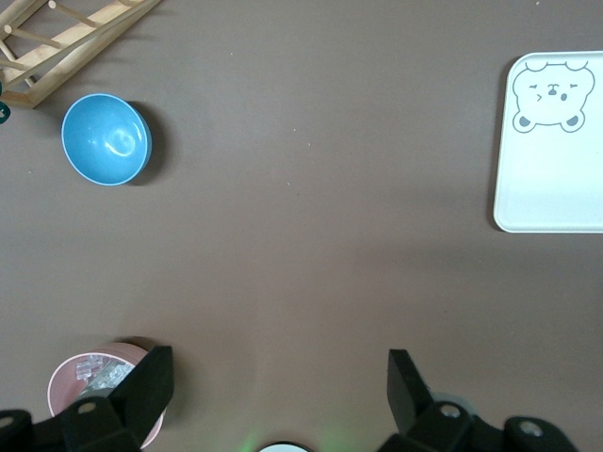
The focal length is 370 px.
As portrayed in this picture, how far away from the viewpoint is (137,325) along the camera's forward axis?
0.67 meters

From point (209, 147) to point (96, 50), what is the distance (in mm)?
221

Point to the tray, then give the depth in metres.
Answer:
(551,202), 0.574 metres

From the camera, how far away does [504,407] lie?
65.7 centimetres

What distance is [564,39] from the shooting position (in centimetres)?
52.6

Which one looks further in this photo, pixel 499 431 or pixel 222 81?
pixel 222 81

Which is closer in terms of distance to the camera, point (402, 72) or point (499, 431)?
point (499, 431)

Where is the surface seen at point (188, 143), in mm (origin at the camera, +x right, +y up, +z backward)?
(-187, 140, -591)

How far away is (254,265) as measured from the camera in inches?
24.73

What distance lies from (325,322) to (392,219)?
0.21m

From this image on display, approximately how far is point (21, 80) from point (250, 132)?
33.2 cm

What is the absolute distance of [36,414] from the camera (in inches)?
28.47

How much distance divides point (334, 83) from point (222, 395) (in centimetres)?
58.7

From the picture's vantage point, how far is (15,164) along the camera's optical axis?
24.24 inches

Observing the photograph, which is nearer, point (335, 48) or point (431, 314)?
point (335, 48)

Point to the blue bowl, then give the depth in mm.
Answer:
(105, 139), 579 mm

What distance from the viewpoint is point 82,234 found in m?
0.64

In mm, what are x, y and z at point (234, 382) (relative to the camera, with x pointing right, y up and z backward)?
(-131, -286, -680)

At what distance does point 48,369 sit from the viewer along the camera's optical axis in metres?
0.70
